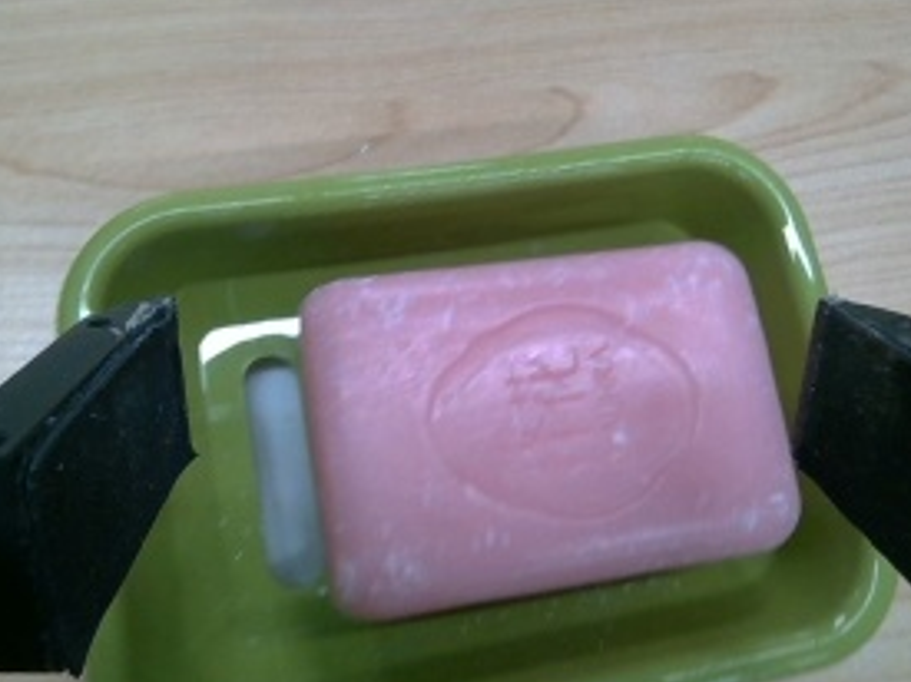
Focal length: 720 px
<question>Could you tell me the width of the pink soap bar at pixel x=548, y=412?</question>
<answer>4.9 centimeters</answer>
<question>What's the depth to the green dish at pixel x=220, y=643?</question>
<answer>12.4 centimeters</answer>
<question>Guess the length of the pink soap bar at pixel x=548, y=412.</question>
<answer>7.1 centimeters</answer>
